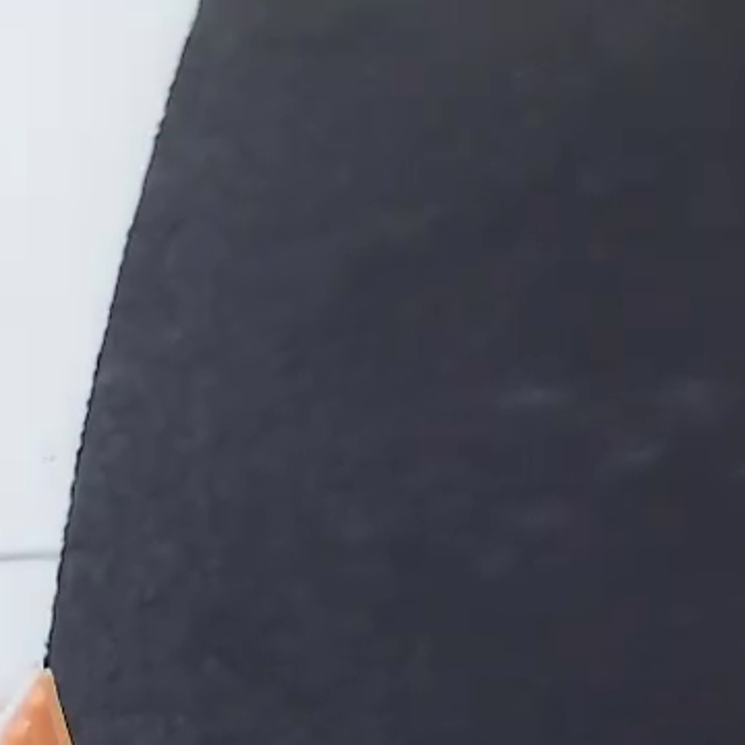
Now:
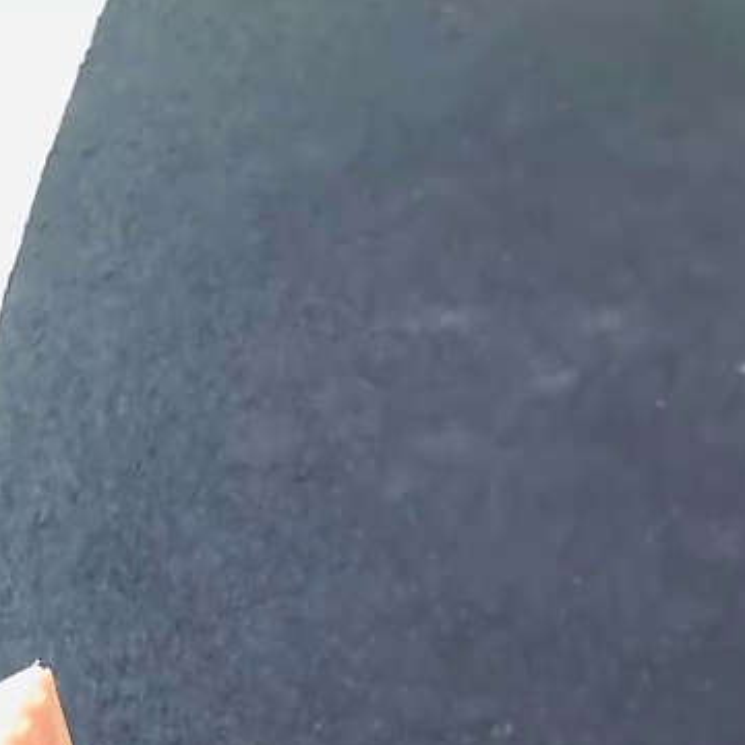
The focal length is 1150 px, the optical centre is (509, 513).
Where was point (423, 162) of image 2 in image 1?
[505, 235]
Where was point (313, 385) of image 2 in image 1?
[407, 465]
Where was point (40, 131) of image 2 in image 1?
[122, 204]
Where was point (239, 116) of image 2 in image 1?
[321, 190]
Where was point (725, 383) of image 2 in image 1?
out of view
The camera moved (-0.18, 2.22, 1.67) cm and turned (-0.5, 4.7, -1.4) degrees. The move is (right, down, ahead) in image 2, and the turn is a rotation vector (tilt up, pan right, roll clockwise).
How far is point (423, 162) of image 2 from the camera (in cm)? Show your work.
In image 1: (505, 235)
Lens distortion: too large to triangulate
Depth by eye ≈ 44.2 cm
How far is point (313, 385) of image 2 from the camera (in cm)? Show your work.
In image 1: (407, 465)
Lens distortion: small
Without the rotation = (407, 465) rotated by (0.5, -4.7, 1.4) degrees = (312, 451)
Shift in y = 451 − 385 = 66 px
Pixels from centre = 451 − 513 = -62 px
Depth = (focal length × move down − pixels from centre × move ahead) ÷ shift = (1150 × 2.22 − (-62) × 1.67) ÷ 66 = (2553 − (-103.54)) ÷ 66 = 2656.54 ÷ 66 = 40.3 cm
